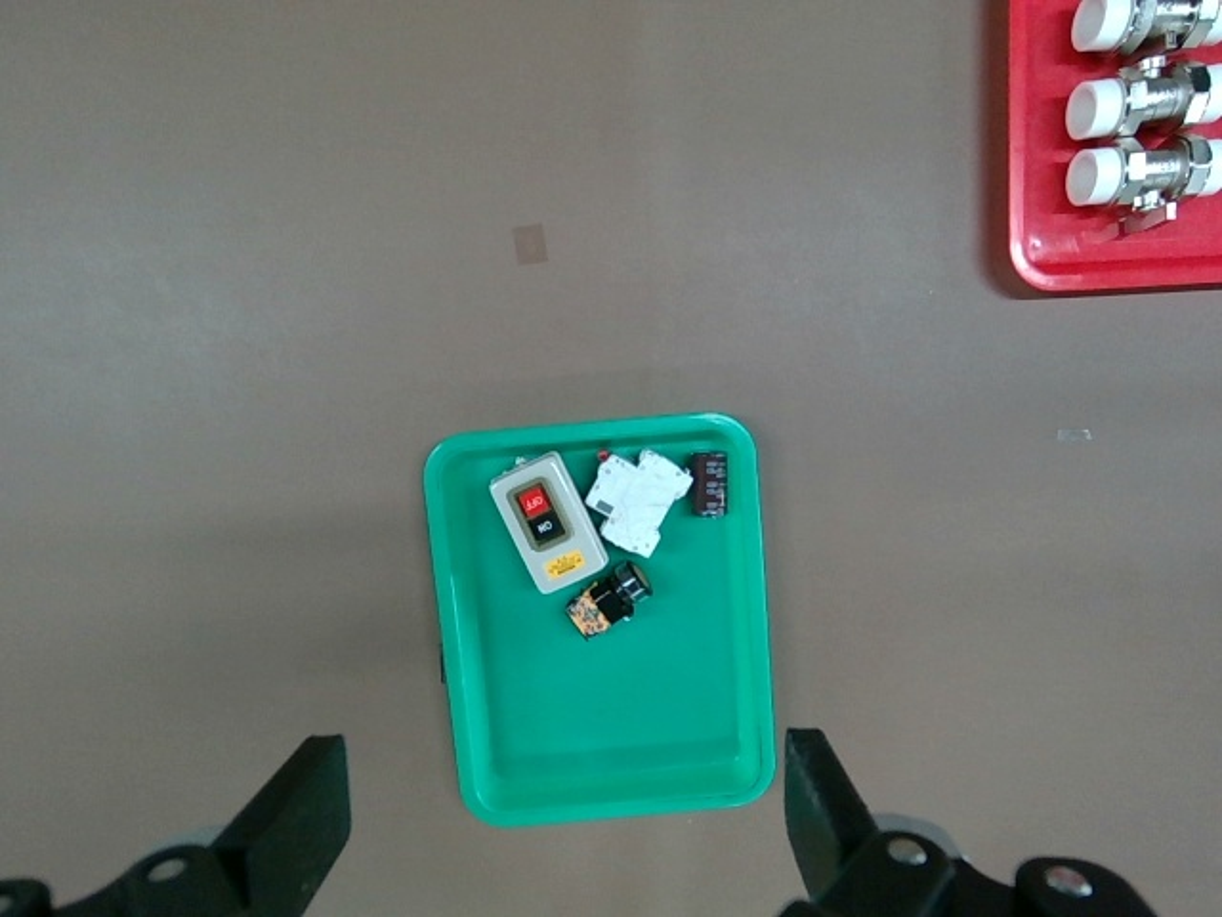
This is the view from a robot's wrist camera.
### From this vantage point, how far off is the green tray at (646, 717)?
63.7 cm.

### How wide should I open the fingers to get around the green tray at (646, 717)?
26.4 cm.

